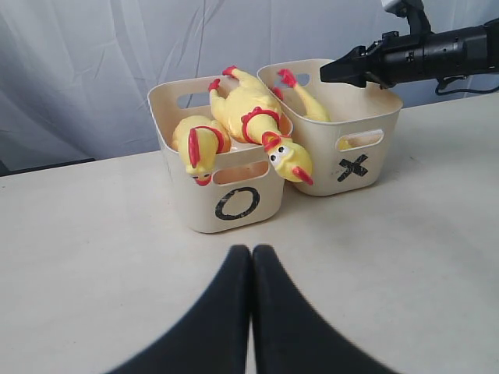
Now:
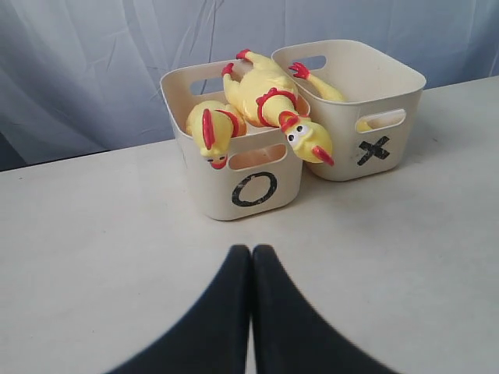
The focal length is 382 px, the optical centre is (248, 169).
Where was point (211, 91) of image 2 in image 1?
[198, 105]
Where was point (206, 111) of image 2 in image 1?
[192, 130]
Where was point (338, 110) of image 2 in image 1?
[320, 129]
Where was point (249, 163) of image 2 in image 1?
[233, 178]
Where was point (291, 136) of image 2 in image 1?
[273, 156]
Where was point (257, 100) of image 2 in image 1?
[242, 118]
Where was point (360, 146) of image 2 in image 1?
[340, 163]
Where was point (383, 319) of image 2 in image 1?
[357, 332]
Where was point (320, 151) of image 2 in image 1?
[300, 171]
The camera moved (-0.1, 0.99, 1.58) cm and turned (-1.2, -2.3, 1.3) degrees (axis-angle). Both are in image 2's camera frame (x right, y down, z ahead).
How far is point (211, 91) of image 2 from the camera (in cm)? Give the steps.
Same point in image 1: (198, 105)
Lens distortion: small
With the camera's turn undone = (198, 105) rotated by (1.2, 2.3, -1.3) degrees = (212, 98)
Parallax in y = 98 - 91 = 7 px, too small to triangulate
Depth by eye ≈ 74.2 cm
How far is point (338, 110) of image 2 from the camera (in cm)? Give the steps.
Same point in image 1: (320, 129)
Lens distortion: small
With the camera's turn undone = (320, 129) rotated by (1.2, 2.3, -1.3) degrees = (335, 119)
Parallax in y = 119 - 110 = 9 px, too small to triangulate
Depth by eye ≈ 51.8 cm
